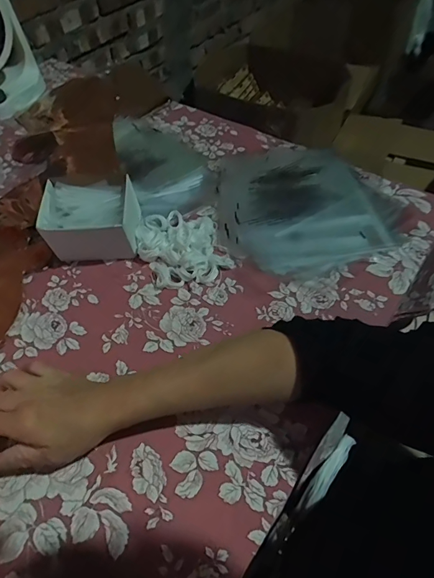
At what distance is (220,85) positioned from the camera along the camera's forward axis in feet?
4.954

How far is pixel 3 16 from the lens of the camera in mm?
743

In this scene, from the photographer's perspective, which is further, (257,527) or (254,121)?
(254,121)

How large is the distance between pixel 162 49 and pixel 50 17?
0.440 m

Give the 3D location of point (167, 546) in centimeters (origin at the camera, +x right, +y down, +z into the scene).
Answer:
(-4.5, 23.5, 35.1)

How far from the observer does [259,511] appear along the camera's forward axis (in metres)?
0.363

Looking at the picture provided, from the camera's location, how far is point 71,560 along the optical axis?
347 mm

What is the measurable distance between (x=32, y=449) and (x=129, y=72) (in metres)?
0.780

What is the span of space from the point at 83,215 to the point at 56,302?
0.124 m

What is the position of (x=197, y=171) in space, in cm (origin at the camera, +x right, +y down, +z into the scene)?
(-3.4, -20.1, 66.1)

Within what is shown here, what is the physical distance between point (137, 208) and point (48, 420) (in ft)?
1.074

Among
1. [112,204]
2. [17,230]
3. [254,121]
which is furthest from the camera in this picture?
[254,121]

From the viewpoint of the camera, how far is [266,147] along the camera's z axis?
0.688m

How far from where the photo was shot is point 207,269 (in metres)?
0.531

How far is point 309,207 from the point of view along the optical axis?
23.07 inches

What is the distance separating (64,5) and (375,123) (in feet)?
3.248

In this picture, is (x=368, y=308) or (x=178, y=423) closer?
(x=178, y=423)

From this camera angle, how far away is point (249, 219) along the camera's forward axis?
581mm

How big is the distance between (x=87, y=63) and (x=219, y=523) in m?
1.245

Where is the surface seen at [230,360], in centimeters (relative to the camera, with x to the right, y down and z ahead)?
(1.3, 6.7, 36.0)

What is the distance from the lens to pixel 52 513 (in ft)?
1.221

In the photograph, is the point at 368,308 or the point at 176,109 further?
the point at 176,109

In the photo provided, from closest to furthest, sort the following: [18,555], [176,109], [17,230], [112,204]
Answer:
1. [18,555]
2. [112,204]
3. [17,230]
4. [176,109]
